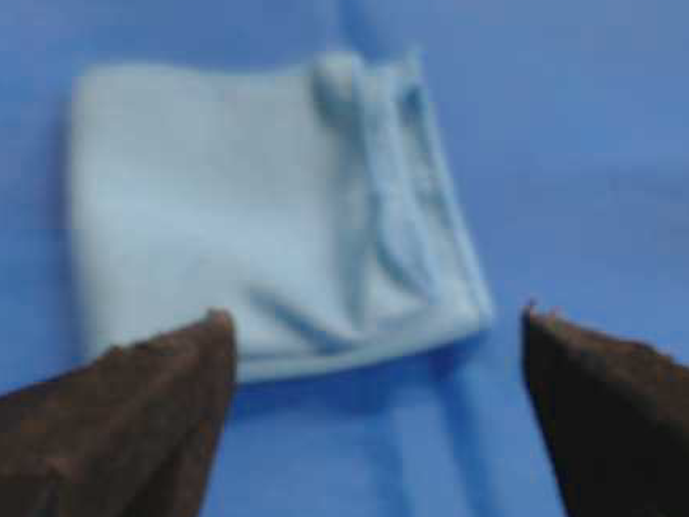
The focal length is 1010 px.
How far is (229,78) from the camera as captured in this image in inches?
17.45

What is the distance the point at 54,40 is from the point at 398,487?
266 millimetres

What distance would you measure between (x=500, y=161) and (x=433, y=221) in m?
0.051

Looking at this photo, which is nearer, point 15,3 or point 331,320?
point 331,320

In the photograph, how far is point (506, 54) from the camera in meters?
0.464

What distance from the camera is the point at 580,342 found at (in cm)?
13.4

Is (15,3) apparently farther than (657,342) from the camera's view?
Yes

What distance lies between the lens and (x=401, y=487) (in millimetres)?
346

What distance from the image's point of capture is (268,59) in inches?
18.20

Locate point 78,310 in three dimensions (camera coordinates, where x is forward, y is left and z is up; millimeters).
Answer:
(385, 102, -20)

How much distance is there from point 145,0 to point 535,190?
20.8 cm

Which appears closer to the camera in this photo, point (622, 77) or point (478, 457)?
point (478, 457)

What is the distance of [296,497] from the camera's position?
1.129 ft

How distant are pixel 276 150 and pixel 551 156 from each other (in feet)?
0.380

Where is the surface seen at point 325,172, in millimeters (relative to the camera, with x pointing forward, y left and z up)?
(411, 8, 35)

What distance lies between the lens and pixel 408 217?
395 millimetres

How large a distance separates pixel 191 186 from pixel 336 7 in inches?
5.05

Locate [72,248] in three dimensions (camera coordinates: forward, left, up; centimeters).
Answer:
(40.1, 10.8, 0.4)

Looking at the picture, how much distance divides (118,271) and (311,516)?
0.117 meters

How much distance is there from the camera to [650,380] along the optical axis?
113mm

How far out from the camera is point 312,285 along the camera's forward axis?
0.377m
